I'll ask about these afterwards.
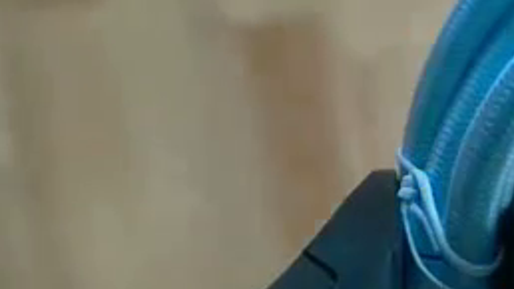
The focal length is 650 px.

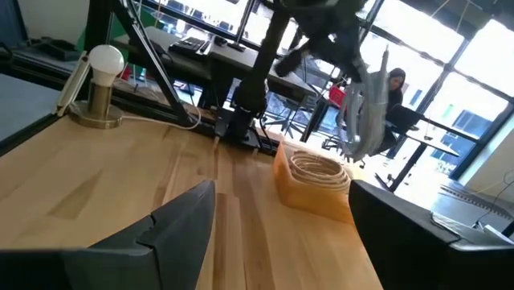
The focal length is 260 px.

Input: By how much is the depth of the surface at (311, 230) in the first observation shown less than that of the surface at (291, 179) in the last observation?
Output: 24.4 centimeters.
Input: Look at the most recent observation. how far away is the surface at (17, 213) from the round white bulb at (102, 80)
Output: 28.8 centimeters.
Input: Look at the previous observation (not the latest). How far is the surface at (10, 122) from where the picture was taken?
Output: 25.3 centimeters.
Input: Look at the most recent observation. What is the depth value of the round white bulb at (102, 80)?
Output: 50.3 centimeters.
